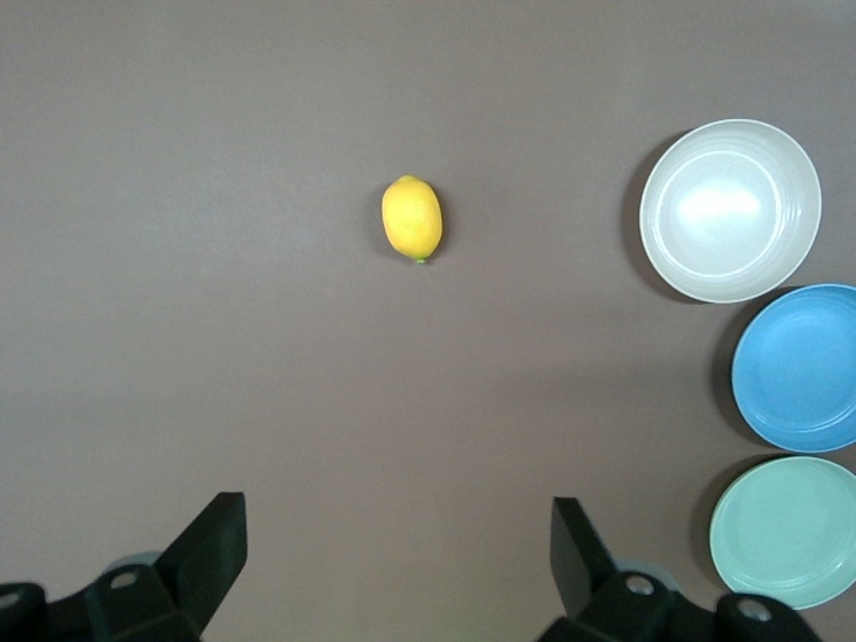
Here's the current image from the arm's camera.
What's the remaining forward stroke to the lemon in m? 0.377 m.
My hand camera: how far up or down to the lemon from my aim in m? Up by 0.152 m.
